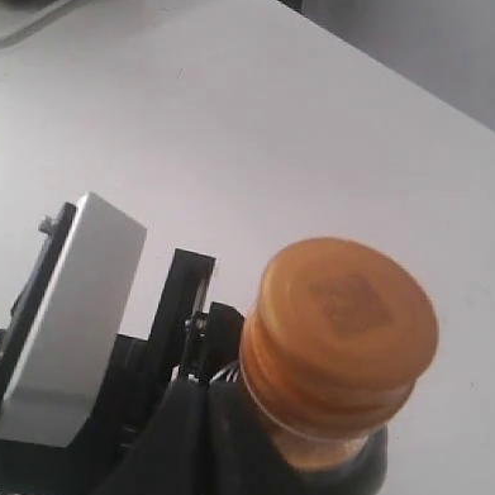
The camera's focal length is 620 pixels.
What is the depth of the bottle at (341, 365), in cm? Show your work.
Physical size ≈ 3.9 cm
Endpoints: (246, 321), (408, 397)
Apparent size = √((408 - 246)² + (397 - 321)²) = 179 px
Depth = focal length × physical size / apparent size = 620 × 3.9 / 179 = 13.5 cm
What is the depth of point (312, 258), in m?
0.144
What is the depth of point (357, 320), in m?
0.133
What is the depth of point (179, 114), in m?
0.568
